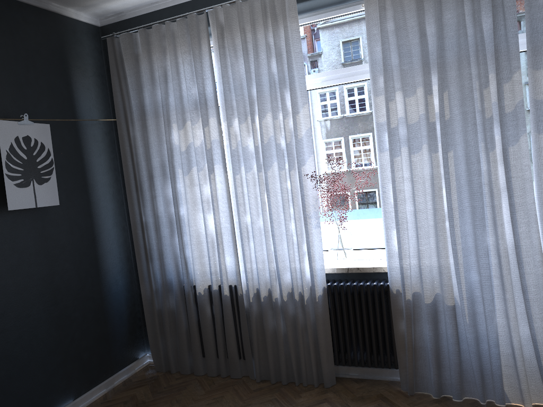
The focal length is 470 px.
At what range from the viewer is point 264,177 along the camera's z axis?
131 inches

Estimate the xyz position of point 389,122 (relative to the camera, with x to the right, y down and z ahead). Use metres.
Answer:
(0.74, -0.56, 2.94)

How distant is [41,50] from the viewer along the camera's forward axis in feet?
11.2

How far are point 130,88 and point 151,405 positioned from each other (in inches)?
94.5

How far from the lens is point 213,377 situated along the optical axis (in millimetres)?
3749

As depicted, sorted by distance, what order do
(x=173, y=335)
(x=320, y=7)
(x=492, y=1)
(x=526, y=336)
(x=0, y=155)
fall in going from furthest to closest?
(x=173, y=335), (x=320, y=7), (x=0, y=155), (x=526, y=336), (x=492, y=1)

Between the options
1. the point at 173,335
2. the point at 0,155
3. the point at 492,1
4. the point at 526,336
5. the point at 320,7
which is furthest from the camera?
the point at 173,335

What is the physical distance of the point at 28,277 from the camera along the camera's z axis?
125 inches

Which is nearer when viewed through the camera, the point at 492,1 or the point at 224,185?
the point at 492,1

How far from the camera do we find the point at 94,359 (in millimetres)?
3653

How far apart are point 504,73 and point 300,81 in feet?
4.06

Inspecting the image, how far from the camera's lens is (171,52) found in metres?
3.52

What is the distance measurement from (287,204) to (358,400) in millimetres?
1398

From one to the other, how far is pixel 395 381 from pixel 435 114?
6.10 feet

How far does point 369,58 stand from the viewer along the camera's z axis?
300 cm

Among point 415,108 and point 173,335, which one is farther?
point 173,335

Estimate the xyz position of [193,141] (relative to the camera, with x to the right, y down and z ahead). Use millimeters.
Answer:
(-588, -529, 3559)

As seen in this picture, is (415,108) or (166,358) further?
(166,358)

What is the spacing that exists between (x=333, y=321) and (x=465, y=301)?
0.90 m

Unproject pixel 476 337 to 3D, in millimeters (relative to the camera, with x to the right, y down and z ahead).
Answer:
(1268, 785, 2908)

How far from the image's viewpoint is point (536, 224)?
2.73 metres

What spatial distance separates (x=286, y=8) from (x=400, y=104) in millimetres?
990

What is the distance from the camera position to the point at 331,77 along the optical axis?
3.46 metres
